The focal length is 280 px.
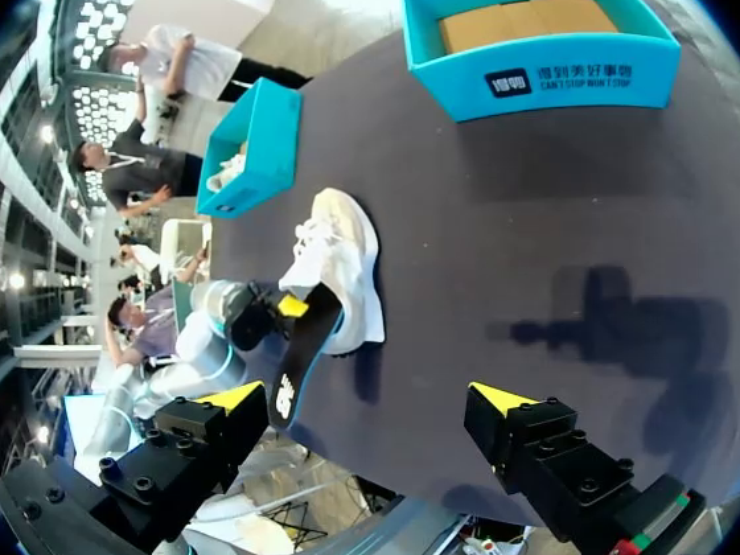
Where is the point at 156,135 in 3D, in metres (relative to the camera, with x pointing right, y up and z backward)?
(-7.093, 4.841, -6.329)

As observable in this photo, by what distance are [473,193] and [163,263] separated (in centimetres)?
250.2

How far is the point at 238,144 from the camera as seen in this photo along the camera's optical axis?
858 mm

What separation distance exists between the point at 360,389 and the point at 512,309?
0.30 meters

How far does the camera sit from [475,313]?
0.36 metres

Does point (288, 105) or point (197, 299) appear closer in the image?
point (197, 299)

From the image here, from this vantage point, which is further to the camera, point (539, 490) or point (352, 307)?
point (352, 307)

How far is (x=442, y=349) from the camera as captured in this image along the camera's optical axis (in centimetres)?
38.9

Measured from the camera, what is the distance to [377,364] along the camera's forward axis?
460 mm

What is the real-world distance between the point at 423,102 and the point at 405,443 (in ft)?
1.96

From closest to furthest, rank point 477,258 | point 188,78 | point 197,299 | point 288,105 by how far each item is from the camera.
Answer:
point 477,258 < point 197,299 < point 288,105 < point 188,78

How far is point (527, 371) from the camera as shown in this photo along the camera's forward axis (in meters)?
0.31

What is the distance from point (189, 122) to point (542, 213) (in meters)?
7.09

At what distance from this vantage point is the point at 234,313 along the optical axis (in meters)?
0.43

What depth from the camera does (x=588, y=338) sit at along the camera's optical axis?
0.852 ft

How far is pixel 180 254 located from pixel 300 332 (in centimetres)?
227.3

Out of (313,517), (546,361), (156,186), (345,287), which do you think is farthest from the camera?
(313,517)

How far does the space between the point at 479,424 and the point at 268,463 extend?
2.05 m

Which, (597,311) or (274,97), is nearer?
(597,311)

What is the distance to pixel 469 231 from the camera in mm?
370

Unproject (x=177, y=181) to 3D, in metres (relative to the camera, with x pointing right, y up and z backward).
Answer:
(-1.344, 0.686, -1.529)

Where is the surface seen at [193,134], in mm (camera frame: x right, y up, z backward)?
(-3608, 2992, -4320)

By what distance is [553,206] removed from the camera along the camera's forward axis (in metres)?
0.29
